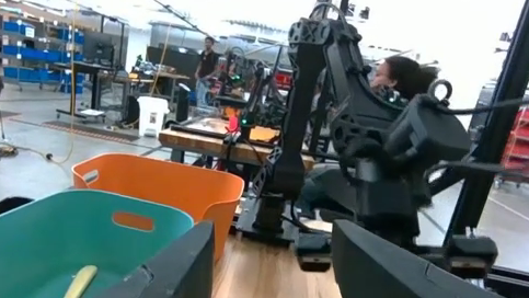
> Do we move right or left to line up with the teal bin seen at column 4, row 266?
left
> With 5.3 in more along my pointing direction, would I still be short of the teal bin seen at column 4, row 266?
yes
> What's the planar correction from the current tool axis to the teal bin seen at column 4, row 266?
10.6 in left; 6.5 in down
